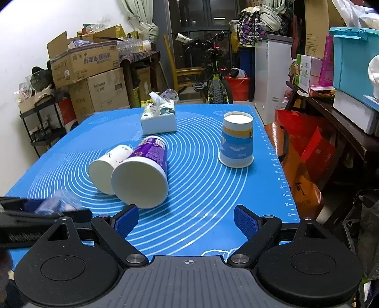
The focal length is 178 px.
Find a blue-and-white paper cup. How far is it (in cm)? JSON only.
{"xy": [237, 142], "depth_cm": 28.7}
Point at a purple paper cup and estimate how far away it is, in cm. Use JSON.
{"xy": [144, 175], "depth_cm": 22.3}
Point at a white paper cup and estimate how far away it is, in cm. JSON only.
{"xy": [107, 167], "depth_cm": 25.1}
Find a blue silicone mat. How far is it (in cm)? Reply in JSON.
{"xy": [201, 201], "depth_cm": 25.7}
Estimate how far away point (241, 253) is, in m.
0.06
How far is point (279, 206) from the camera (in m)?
0.23
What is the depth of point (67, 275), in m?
0.04
